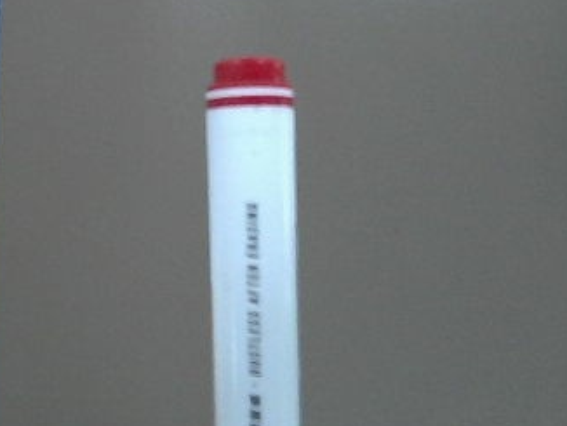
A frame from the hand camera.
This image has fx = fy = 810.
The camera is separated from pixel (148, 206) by 12 inches.
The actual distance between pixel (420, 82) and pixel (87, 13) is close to 5 inches.
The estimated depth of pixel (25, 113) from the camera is 12 inches.
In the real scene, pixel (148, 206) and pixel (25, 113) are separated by 2 inches, point to point.
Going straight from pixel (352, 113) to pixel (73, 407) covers 6 inches.
